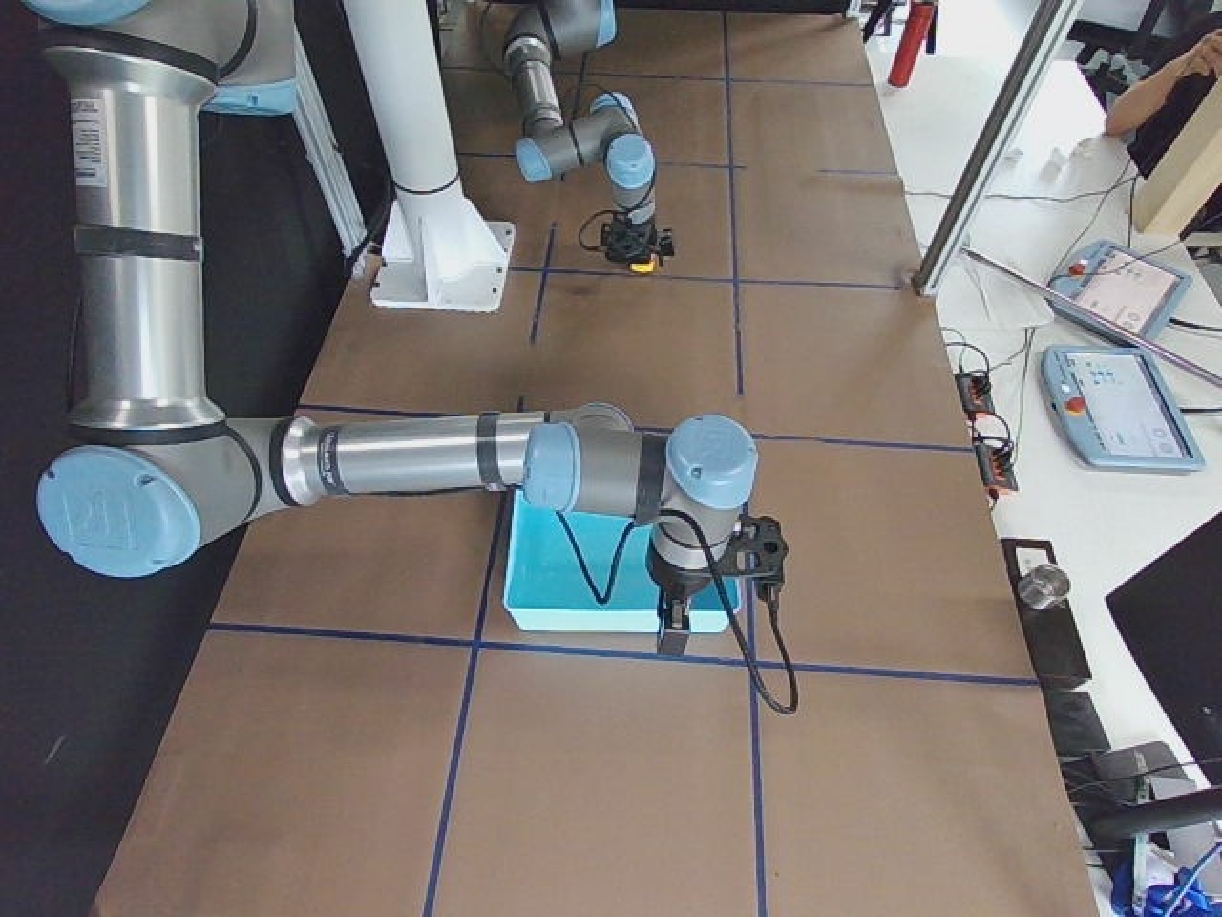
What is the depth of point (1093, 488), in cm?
130.0
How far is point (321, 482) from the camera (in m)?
0.725
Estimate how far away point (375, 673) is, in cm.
100.1
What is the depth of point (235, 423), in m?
0.707
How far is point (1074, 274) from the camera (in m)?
1.591
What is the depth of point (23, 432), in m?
0.777
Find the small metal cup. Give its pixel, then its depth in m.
(1043, 585), 1.086 m
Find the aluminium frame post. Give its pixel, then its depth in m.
(1049, 29), 1.019 m
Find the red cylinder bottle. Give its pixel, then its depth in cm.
(909, 46), 203.0 cm
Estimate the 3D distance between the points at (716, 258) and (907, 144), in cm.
84.3
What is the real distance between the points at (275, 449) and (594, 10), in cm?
116.8
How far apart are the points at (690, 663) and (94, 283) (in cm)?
81.4
